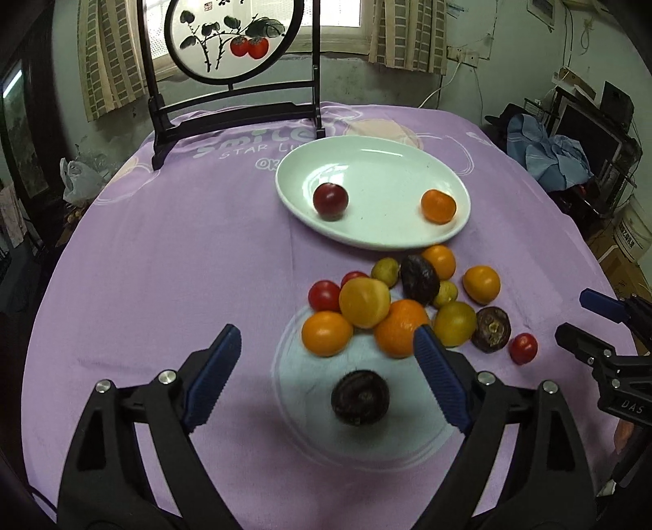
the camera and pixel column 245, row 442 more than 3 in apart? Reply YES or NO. YES
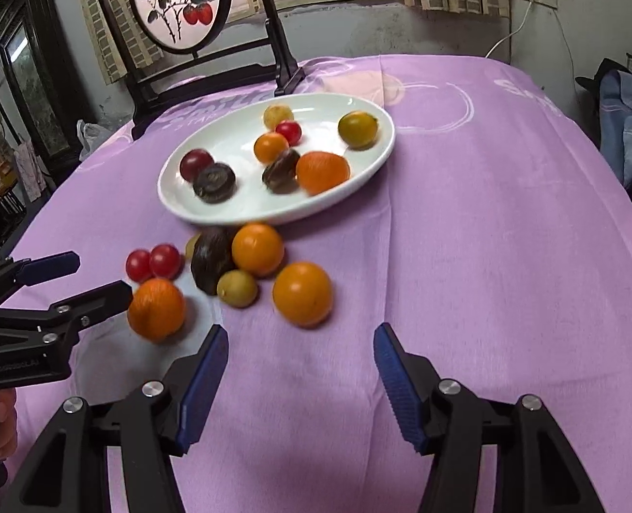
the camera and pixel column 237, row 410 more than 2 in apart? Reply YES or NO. YES
